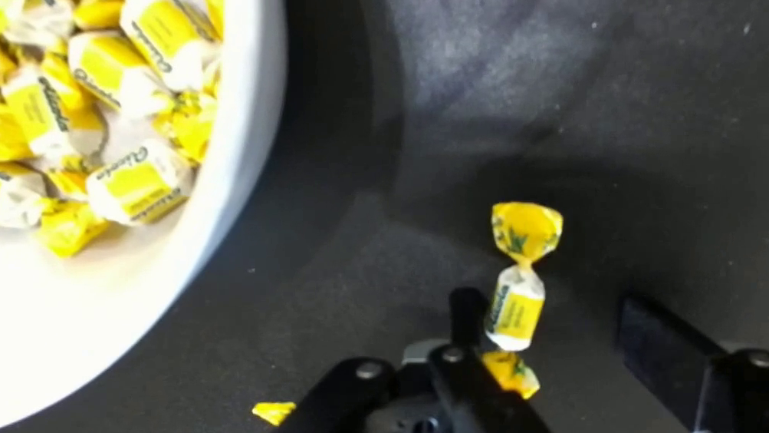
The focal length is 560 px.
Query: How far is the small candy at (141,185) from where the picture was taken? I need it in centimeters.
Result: 14.2 centimeters
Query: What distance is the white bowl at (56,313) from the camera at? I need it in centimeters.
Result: 14.6 centimeters
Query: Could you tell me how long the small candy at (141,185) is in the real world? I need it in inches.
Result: 1.0 inches
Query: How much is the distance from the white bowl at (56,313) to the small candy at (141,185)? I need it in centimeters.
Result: 4.1 centimeters
